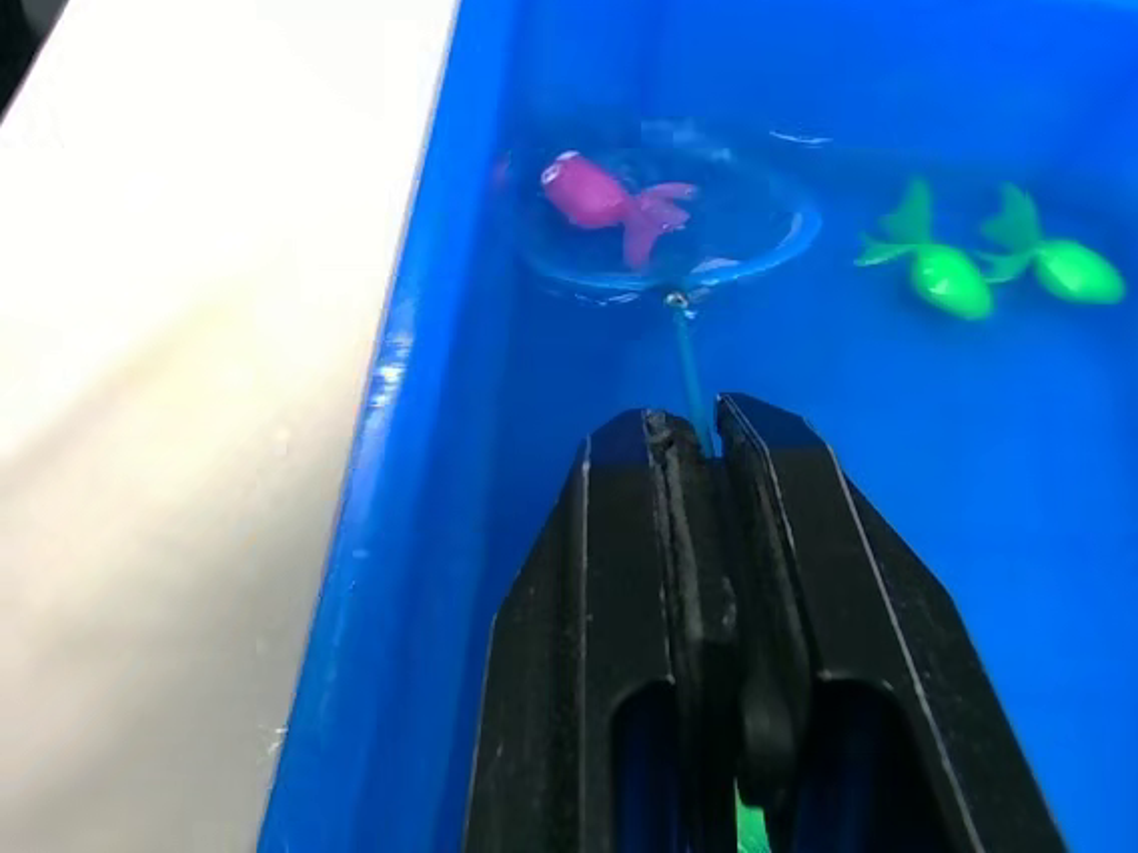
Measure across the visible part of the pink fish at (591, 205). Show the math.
True size ≈ 3.3 cm
Opposite edges: (543, 192), (672, 229)
Size in pixels = √((672 - 543)² + (229 - 192)²) = 134 px
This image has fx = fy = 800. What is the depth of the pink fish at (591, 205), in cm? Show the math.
Depth = focal length × true size / size in pixels = 800 × 3.3 / 134 = 19.7 cm
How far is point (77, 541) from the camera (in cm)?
18.0
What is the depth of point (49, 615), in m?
0.173
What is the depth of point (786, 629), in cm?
5.9
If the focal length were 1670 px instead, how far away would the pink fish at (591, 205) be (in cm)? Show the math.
Depth = focal length × true size / size in pixels = 1670 × 3.3 / 134 = 41.1 cm
